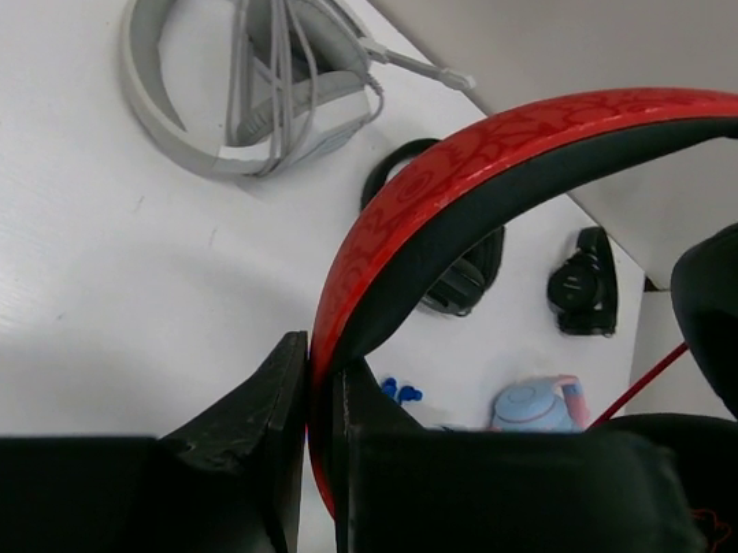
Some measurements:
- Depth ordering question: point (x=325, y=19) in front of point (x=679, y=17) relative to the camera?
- yes
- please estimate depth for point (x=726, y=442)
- It's roughly 0.171 m from the lens.
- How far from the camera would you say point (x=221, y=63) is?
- Point (x=221, y=63) sits about 0.461 m away.
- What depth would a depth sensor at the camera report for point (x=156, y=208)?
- 0.419 m, roughly.
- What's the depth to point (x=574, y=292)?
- Point (x=574, y=292) sits about 0.725 m away.
